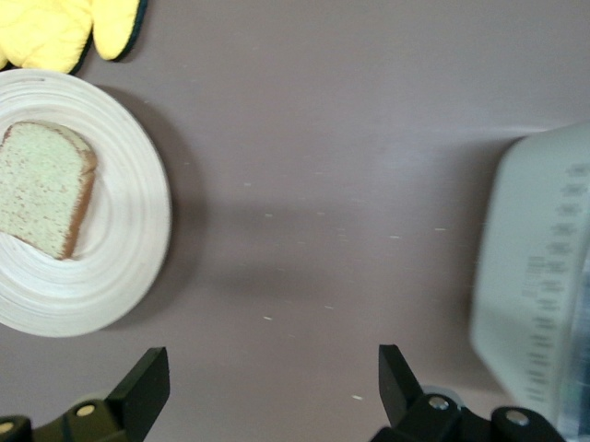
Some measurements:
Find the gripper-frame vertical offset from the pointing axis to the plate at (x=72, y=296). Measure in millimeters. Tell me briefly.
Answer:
You'd move 61 mm down.
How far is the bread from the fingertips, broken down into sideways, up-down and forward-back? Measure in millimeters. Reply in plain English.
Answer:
266 mm left, 96 mm up and 248 mm forward from the fingertips.
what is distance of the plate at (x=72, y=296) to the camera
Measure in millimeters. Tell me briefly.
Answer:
It's about 428 mm away.
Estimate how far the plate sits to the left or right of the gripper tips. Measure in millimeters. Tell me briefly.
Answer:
Approximately 259 mm left.
